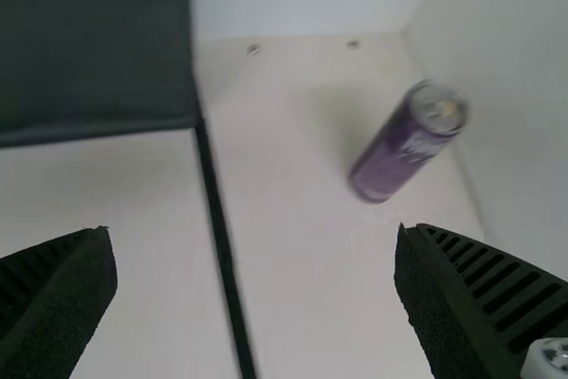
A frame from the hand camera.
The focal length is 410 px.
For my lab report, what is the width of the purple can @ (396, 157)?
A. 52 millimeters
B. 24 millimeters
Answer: A. 52 millimeters
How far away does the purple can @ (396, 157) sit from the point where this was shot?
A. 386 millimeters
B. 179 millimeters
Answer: A. 386 millimeters
